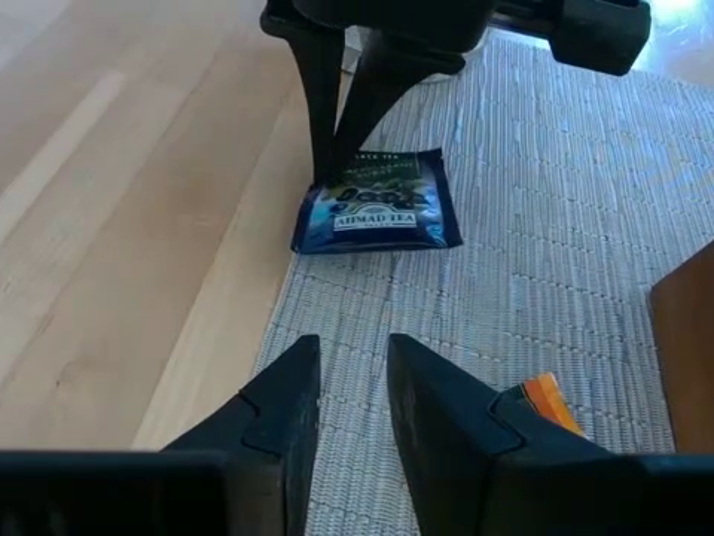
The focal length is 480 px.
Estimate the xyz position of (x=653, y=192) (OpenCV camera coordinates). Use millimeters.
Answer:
(155, -39, 265)

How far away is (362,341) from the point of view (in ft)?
0.591

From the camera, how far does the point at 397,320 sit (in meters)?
0.188

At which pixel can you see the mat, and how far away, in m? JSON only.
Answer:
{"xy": [548, 194], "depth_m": 0.250}

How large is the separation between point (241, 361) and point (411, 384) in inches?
3.74

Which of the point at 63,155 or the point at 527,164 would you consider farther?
the point at 527,164

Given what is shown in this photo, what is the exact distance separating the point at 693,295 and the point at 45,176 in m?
0.269

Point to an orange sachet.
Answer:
[545, 402]

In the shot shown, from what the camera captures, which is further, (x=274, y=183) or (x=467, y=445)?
(x=274, y=183)

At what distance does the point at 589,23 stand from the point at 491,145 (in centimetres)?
9.5

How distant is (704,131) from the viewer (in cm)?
31.0

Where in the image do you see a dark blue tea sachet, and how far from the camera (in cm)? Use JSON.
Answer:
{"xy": [377, 209], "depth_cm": 21.3}

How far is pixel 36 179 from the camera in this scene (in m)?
0.196

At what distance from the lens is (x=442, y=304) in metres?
0.197

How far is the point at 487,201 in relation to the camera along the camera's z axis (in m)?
0.238

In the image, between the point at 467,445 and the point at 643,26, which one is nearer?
the point at 467,445

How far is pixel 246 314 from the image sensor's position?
17.8 centimetres

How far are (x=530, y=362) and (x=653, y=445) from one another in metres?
0.049

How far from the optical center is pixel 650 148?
289 millimetres

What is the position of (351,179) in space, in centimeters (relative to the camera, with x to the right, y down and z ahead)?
(-0.3, -4.1, 22.3)
